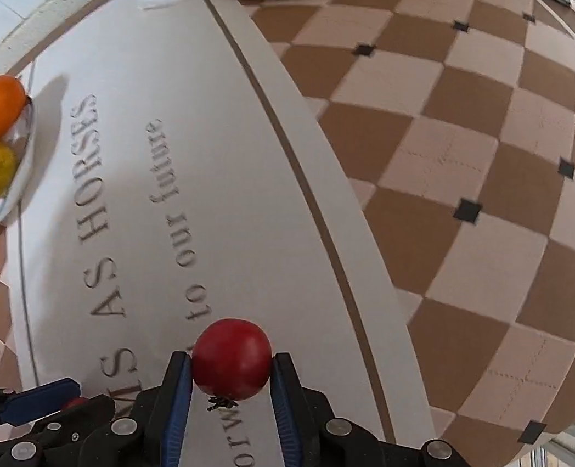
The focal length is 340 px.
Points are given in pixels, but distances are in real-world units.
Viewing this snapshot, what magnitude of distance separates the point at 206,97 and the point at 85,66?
0.546 ft

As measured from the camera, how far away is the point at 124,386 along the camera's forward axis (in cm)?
16.7

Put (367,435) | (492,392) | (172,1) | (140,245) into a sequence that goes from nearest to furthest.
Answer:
1. (367,435)
2. (492,392)
3. (140,245)
4. (172,1)

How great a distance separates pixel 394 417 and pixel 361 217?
98mm

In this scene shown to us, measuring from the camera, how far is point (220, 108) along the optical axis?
0.205 m

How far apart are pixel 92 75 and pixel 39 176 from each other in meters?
0.107

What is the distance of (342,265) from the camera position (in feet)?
0.535

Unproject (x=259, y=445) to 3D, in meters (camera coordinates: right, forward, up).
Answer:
(-0.011, 0.145, -0.105)

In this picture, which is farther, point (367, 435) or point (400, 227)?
point (400, 227)

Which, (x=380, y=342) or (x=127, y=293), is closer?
(x=380, y=342)

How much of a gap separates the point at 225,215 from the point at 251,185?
0.022 metres

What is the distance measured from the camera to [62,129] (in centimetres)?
24.2

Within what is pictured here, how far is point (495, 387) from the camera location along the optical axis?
131 mm

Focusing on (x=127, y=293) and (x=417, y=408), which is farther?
(x=127, y=293)

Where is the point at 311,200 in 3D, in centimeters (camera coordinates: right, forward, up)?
(1.3, 17.5, 1.7)

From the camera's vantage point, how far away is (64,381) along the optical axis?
0.463 feet

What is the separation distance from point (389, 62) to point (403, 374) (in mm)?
178

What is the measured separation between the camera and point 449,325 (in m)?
0.145

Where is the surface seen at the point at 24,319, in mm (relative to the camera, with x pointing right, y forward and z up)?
(-201, 198, -62)

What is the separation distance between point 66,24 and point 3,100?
0.207 m

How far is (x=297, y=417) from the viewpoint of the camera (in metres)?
0.077

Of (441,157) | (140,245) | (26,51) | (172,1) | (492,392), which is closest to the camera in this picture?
(492,392)

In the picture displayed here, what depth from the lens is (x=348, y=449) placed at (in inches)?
2.56
